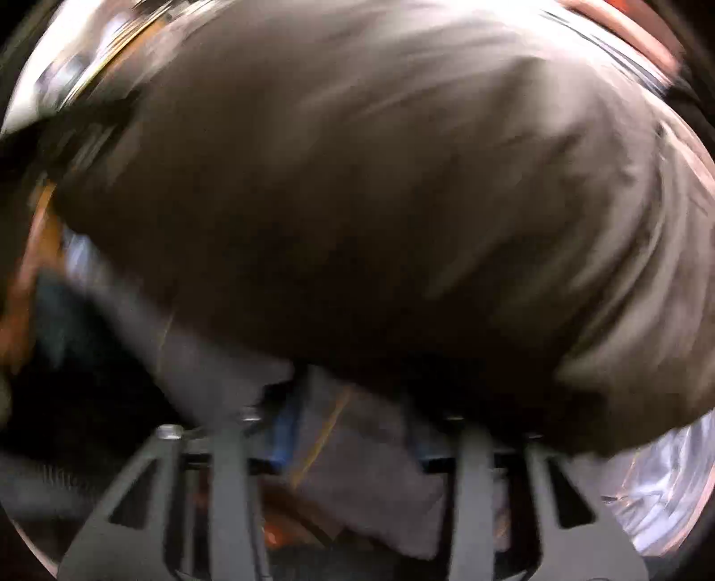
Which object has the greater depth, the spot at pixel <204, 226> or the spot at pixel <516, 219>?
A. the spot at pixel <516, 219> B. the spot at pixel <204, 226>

B

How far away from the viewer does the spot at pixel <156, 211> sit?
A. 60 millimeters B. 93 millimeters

B

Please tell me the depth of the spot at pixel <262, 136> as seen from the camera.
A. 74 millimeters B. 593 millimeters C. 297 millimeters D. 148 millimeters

A

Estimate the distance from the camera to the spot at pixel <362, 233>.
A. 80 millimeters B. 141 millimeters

A

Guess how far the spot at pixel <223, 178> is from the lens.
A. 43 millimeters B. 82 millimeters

B

